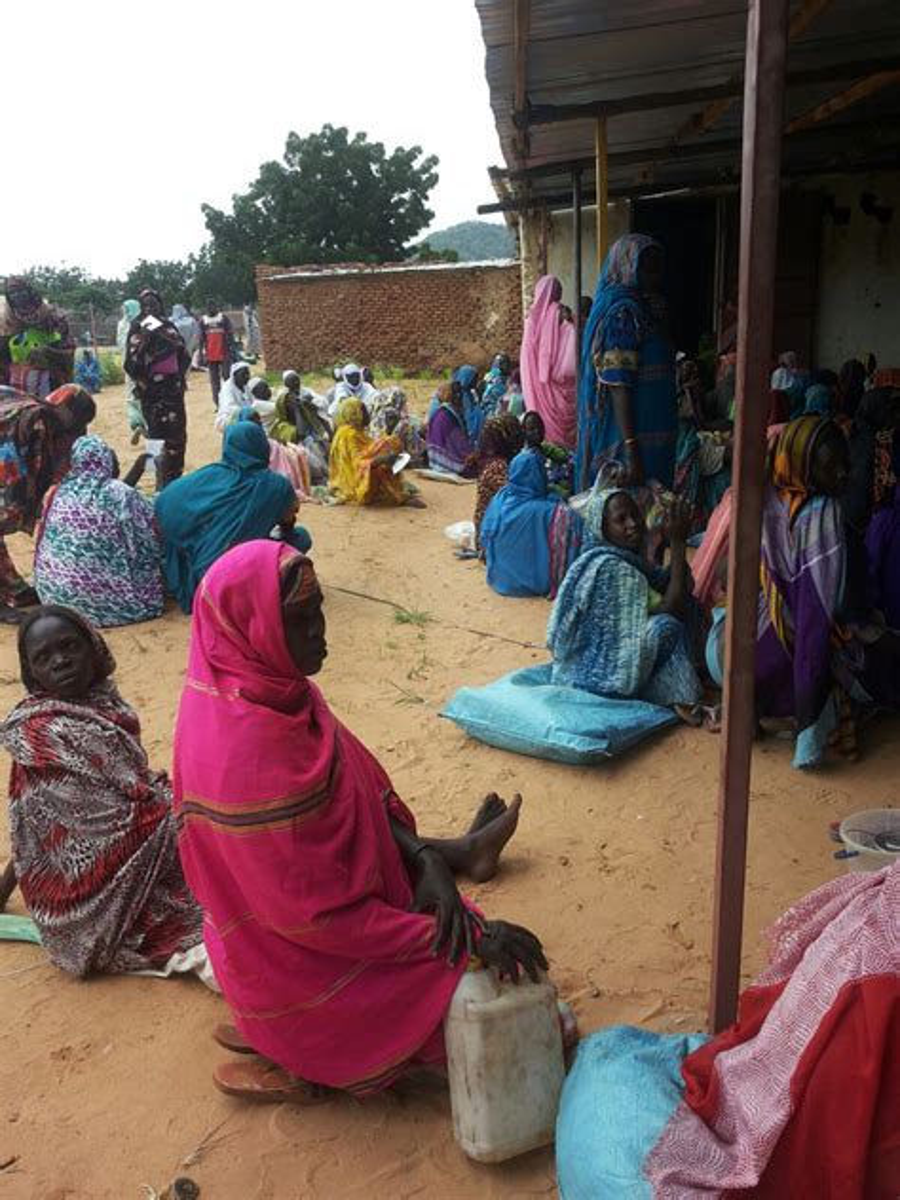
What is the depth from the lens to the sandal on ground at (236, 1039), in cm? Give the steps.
Opposite edges: (219, 1024), (245, 1055)
True span across the line of sight ≈ 10.6 cm
Span in the image = √((245 − 219)² + (1055 − 1024)²) = 40 px
Focal length ≈ 1000 px
Depth = focal length × true span ÷ span in the image = 1000 × 10.6 ÷ 40 = 265.0 cm
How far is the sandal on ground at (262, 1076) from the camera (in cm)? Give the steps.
Opposite edges: (213, 1074), (322, 1089)
True span across the line of sight ≈ 27.2 cm
Span in the image = √((322 − 213)² + (1089 − 1074)²) = 110 px
Depth = focal length × true span ÷ span in the image = 1000 × 27.2 ÷ 110 = 247.3 cm
